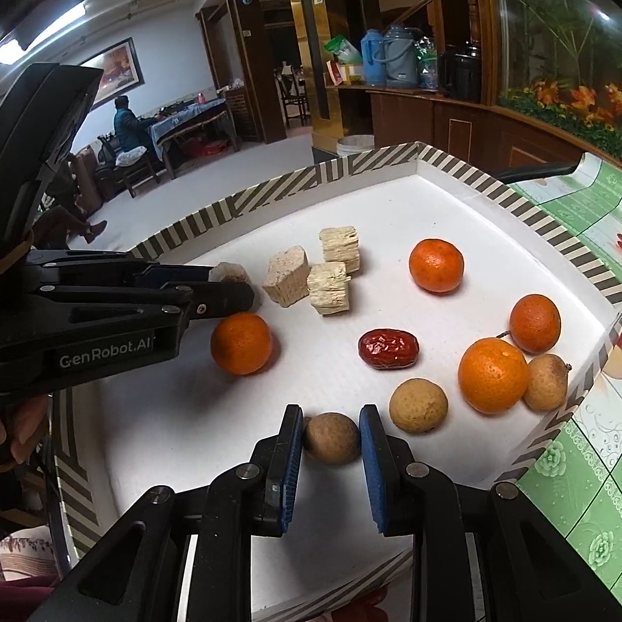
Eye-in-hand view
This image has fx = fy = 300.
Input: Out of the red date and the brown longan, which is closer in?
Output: brown longan
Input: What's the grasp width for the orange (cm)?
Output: 3.1
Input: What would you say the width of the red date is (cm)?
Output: 1.9
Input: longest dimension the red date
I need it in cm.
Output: 2.9
